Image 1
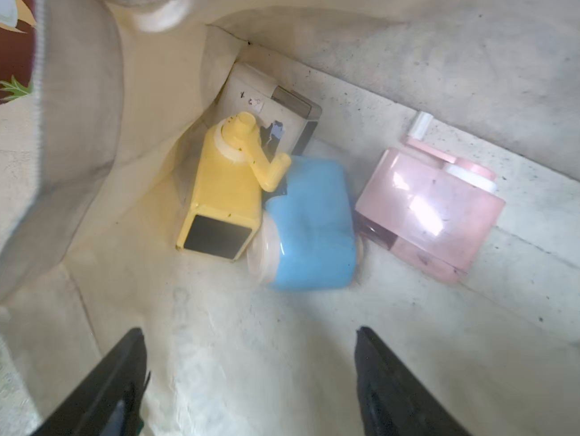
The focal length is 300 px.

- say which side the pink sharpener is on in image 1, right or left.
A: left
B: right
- B
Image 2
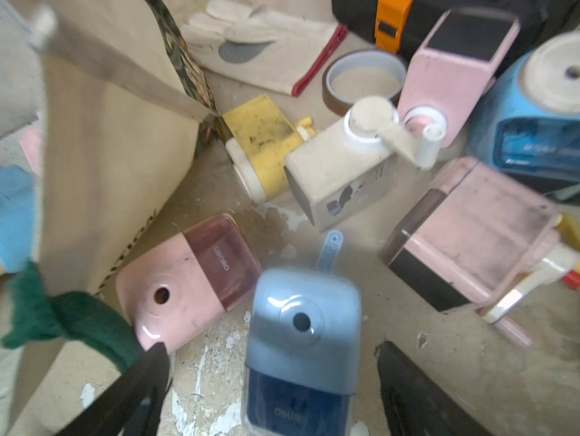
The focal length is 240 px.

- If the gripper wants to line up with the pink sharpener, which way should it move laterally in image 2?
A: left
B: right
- A
